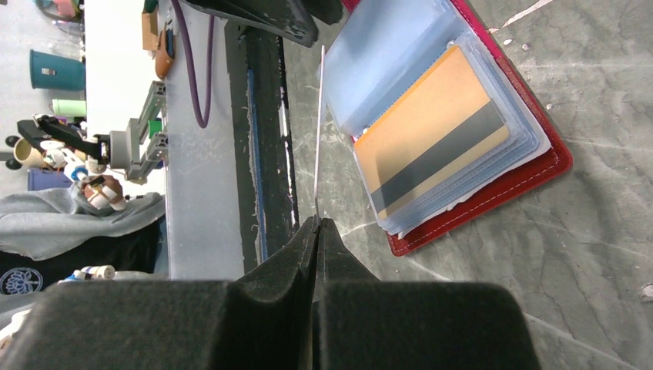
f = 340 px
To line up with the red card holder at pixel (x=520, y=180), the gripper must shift right.
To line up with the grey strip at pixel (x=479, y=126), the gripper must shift right.
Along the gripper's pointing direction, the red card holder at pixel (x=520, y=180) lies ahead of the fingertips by 0.9 centimeters.
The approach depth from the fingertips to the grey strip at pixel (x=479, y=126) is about 3.2 centimeters.
